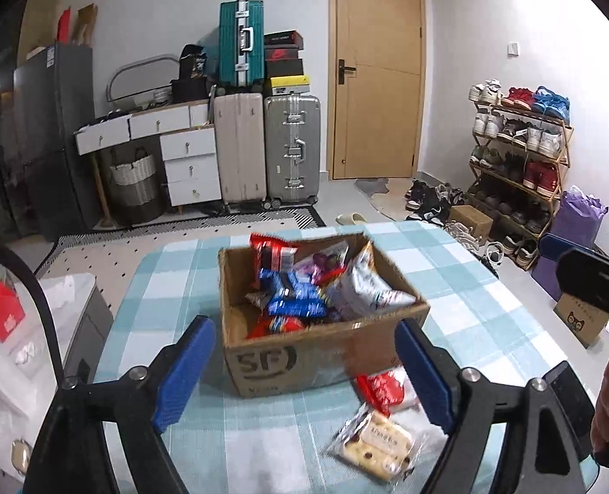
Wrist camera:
Which one is deeper in the image, pixel [82, 209] or pixel [383, 169]?
Options: pixel [82, 209] | pixel [383, 169]
Answer: pixel [383, 169]
depth from camera for pixel [168, 281]
Options: 90.7 cm | 50.0 cm
Answer: 50.0 cm
So how far away from us is pixel [147, 327] in this picture?
Options: 39.2 cm | 27.8 cm | 78.0 cm | 55.3 cm
Answer: 39.2 cm
In this photo, does pixel [321, 333] lie less than 60 cm from the point the shot was taken from?
Options: Yes | No
Answer: Yes
Is pixel [312, 472] nearer the camera than pixel [268, 81] is?
Options: No | Yes
Answer: Yes
